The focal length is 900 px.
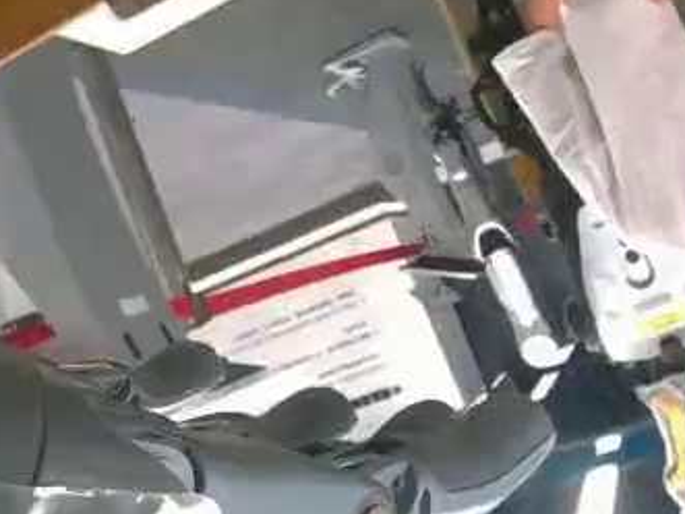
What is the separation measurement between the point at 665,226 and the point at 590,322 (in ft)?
3.627

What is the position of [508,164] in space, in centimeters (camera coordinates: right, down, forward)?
(42.3, -23.9, 229.1)

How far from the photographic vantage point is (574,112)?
3.642ft

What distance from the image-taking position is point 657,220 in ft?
3.497

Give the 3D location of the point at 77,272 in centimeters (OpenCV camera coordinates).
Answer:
(-40.5, 2.2, 136.6)

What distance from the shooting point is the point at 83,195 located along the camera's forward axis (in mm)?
1454

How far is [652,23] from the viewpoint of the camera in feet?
3.465

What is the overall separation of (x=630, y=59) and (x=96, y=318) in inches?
33.09

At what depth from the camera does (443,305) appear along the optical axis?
6247 millimetres

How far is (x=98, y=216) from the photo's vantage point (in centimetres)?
145.6

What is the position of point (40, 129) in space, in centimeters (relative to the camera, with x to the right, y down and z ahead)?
(-49.3, -20.8, 143.9)

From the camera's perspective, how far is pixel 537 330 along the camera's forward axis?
2.114 meters

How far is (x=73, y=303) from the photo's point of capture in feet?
4.490

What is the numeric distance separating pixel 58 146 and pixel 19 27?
1258mm

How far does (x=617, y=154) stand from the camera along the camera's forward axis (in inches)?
42.68
